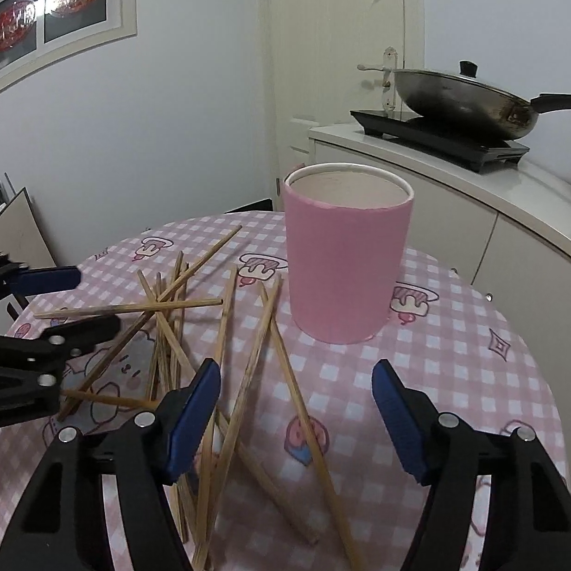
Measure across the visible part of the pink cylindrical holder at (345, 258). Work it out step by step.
Physical size ≈ 13.1 cm
Edge pixels: (348, 163), (348, 344)
Size in the image = 344 - 163 = 181 px
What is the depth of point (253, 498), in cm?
12.6
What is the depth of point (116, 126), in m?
1.020
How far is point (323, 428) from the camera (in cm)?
15.8
